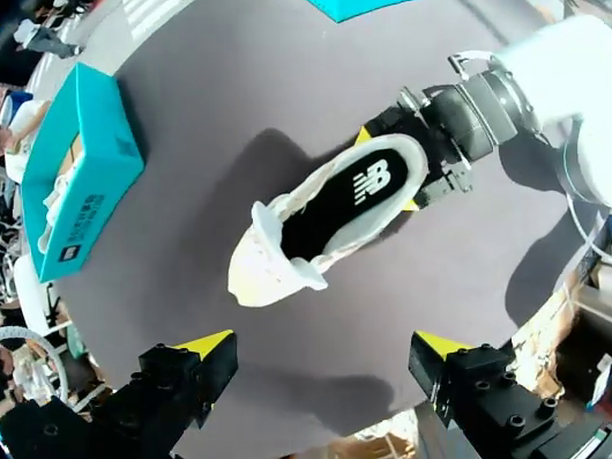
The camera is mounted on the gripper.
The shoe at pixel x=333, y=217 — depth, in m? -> 0.302 m
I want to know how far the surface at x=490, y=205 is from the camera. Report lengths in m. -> 0.296 m
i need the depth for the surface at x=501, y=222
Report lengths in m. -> 0.294 m
